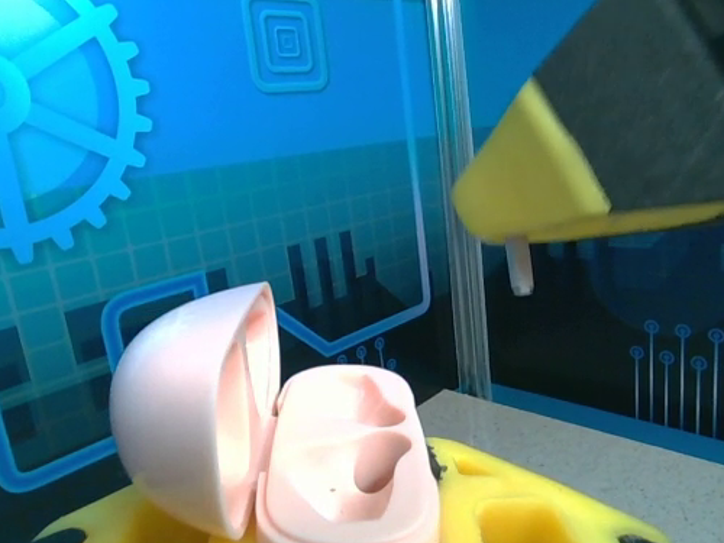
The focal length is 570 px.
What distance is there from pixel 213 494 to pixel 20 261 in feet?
1.677

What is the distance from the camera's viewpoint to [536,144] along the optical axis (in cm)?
13.1

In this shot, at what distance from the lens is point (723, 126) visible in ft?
0.376

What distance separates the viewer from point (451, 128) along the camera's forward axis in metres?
0.845

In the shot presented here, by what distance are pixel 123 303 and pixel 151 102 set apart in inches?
8.02

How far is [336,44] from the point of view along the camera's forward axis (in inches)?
28.19

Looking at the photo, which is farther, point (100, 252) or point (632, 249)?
point (632, 249)

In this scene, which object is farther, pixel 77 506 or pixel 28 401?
pixel 77 506

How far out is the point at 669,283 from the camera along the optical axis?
0.711 metres

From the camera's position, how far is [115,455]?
0.552m

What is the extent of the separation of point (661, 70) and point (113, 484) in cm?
59.1

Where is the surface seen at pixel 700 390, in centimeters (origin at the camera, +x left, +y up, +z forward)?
(-42.2, -14.8, 71.6)

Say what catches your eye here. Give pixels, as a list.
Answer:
- open pink charging case (342, 498)

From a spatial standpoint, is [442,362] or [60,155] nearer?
[60,155]

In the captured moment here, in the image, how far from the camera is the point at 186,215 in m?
0.591

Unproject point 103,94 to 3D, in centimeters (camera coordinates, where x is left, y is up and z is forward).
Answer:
(24.6, 16.8, 52.3)

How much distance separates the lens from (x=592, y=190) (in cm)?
12.4

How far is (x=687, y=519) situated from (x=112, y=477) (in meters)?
0.576
